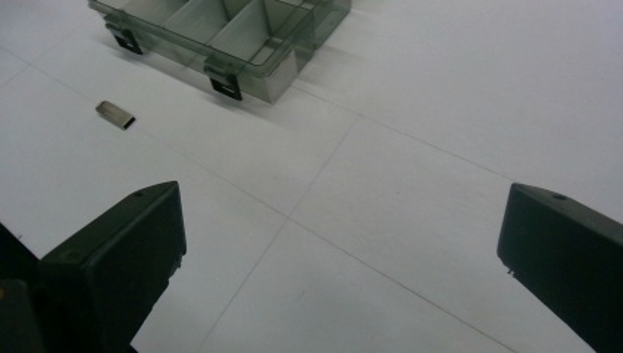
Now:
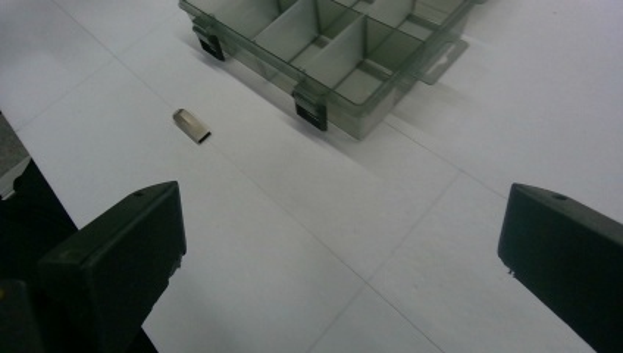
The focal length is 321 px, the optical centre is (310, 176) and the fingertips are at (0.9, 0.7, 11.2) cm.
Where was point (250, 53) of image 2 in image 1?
[162, 40]
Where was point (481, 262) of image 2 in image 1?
[382, 182]
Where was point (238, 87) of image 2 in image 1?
[158, 75]
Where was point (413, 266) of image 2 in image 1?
[327, 197]
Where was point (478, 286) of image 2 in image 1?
[381, 201]
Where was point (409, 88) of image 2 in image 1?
[310, 56]
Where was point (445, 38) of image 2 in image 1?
[331, 7]
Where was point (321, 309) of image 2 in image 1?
[250, 247]
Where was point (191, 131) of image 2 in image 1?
[115, 119]
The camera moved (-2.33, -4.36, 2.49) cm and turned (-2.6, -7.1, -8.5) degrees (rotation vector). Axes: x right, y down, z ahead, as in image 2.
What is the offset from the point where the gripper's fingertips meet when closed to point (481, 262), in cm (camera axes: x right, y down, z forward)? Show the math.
Same point in image 1: (382, 182)
Lens distortion: small
Corrected for the turn = (382, 182) rotated by (2.6, 7.1, 8.5) degrees = (424, 181)
Parallax in y = 181 - 262 = -81 px
Pixels from centre = 181 - 176 = 5 px
Depth = (focal length * move down - pixels from centre * move ahead) / parallax = (321 * (-4.36) - 5 * 2.49) / (-81) = (-1399.56 - 12.45) / (-81) = -1412.01 / (-81) = 17.4 cm
Right of the camera = (x - centre x) * depth / focal length = (481 - 310) * 17.4 / 321 = 9.3 cm
Down from the camera = (y - centre y) * depth / focal length = (262 - 176) * 17.4 / 321 = 4.7 cm
Offset = (right, down, depth) - fingertips = (9.3, 4.7, 17.4) - (0.9, 0.7, 11.2) = (8.4, 4.0, 6.2) cm
Would closing now pinch that exact spot? no
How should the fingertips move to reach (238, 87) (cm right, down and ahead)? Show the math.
Same point in image 1: (158, 75)
Lens distortion: small
Corrected for the turn = (158, 75) rotated by (2.6, 7.1, 8.5) degrees = (219, 46)
Parallax in y = 46 - 87 = -41 px
Pixels from centre = 46 - 176 = -130 px
Depth = (focal length * move down - pixels from centre * move ahead) / parallax = (321 * (-4.36) - (-130) * 2.49) / (-41) = (-1399.56 - (-323.7)) / (-41) = -1075.86 / (-41) = 26.2 cm
Right of the camera = (x - centre x) * depth / focal length = (238 - 310) * 26.2 / 321 = -5.9 cm
Down from the camera = (y - centre y) * depth / focal length = (87 - 176) * 26.2 / 321 = -7.3 cm
Offset = (right, down, depth) - fingertips = (-5.9, -7.3, 26.2) - (0.9, 0.7, 11.2) = (-6.8, -8.0, 15.0) cm
Would closing now pinch that exact spot? no
